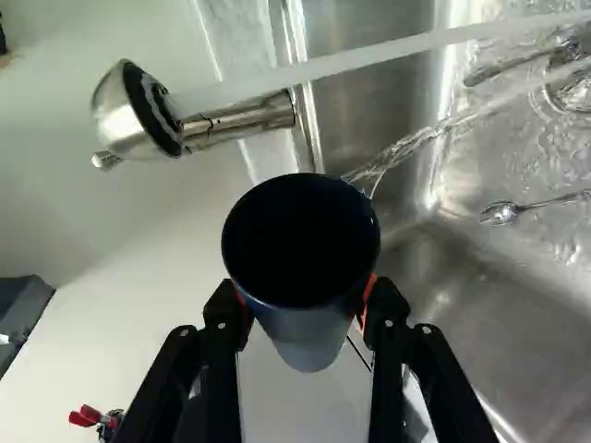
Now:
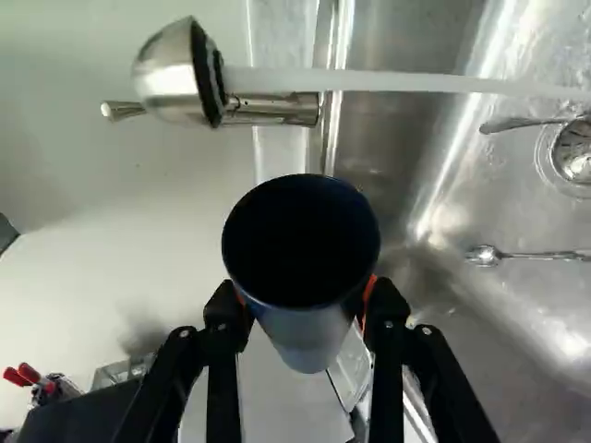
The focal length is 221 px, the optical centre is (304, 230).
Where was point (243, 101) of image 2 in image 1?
[215, 120]
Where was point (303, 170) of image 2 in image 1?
[295, 169]
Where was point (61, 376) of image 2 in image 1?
[121, 411]
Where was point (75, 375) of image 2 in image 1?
hidden
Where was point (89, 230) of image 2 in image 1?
[114, 273]
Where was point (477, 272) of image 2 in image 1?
[499, 233]
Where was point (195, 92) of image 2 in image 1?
[142, 128]
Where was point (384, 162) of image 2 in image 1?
[375, 142]
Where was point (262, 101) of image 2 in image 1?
[234, 115]
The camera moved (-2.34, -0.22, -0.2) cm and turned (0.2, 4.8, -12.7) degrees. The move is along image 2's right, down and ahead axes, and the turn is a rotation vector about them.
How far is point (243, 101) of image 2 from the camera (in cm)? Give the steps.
In image 1: (215, 120)
Lens distortion: small
Without the rotation = (215, 120) rotated by (-0.2, -4.8, 12.7) degrees = (221, 98)
Parallax in x = 221 - 243 = -22 px
Pixels from centre = 221 - 304 = -83 px
Depth = (focal length * move right - pixels from centre * move ahead) / parallax = (221 * (-2.34) - (-83) * (-0.2)) / (-22) = (-517.14 - 16.6) / (-22) = -533.74 / (-22) = 24.3 cm
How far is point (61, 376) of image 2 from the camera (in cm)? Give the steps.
In image 1: (121, 411)
Lens distortion: too large to triangulate
Depth ≈ 57.7 cm
